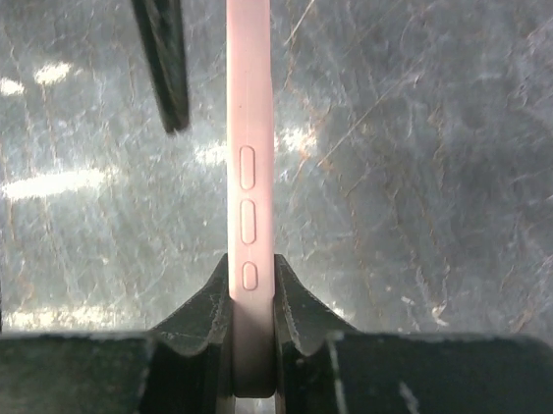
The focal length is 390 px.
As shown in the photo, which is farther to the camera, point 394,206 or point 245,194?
point 394,206

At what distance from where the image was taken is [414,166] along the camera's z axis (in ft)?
0.788

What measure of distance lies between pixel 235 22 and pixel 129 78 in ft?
0.780

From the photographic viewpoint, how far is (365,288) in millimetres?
245

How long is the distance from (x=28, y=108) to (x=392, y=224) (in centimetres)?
33.1

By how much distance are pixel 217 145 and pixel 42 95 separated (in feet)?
0.607

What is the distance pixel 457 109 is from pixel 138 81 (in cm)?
23.5

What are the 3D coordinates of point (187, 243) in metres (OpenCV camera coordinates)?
(-0.067, 0.028, 0.285)

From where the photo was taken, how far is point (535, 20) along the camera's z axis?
0.738 ft

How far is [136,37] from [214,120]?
104 millimetres

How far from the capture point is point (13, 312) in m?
0.335

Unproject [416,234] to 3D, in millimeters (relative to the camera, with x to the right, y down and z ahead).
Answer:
(86, 17, 238)

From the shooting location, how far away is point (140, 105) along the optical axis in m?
0.304

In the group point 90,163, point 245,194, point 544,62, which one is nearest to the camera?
point 245,194

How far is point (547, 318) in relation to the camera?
215 millimetres

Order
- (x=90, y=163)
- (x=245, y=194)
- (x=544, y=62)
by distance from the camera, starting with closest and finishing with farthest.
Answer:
(x=245, y=194)
(x=544, y=62)
(x=90, y=163)

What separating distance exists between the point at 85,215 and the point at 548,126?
33.1 cm

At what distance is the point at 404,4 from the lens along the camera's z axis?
0.247m

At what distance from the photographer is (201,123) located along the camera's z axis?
0.939 ft

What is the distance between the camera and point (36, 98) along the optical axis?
1.112 feet

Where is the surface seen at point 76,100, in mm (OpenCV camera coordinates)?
(-173, -92, 324)

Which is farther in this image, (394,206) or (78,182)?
(78,182)
